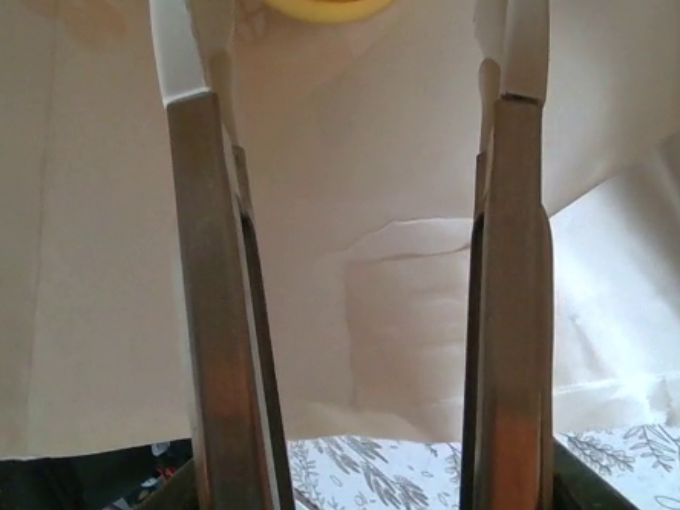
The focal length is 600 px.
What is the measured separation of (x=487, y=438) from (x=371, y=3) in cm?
15.9

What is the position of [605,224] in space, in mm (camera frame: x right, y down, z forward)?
(92, -11, 201)

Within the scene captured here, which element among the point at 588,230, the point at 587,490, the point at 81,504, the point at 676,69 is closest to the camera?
the point at 587,490

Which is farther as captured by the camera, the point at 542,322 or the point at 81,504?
the point at 81,504

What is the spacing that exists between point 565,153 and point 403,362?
0.377 ft

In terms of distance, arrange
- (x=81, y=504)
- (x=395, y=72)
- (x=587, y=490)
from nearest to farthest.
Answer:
(x=587, y=490), (x=395, y=72), (x=81, y=504)

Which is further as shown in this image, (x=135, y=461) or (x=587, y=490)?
(x=135, y=461)

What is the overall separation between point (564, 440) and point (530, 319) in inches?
7.18

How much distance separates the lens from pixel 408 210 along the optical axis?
24.5 cm

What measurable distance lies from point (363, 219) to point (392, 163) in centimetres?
2.9

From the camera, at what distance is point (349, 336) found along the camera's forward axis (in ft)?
0.910

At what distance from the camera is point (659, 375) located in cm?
20.3

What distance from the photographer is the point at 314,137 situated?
254mm

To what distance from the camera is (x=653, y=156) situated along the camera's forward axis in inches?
7.34

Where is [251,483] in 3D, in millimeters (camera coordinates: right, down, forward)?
(-11, 28, 72)

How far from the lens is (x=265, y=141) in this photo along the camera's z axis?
10.32 inches

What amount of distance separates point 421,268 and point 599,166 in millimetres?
82

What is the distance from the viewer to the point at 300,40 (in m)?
0.243

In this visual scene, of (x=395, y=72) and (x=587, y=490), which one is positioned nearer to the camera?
(x=587, y=490)

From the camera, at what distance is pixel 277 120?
0.845 feet

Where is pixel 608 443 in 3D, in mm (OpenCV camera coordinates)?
(103, 72, 221)

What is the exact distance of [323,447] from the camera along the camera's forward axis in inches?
12.71
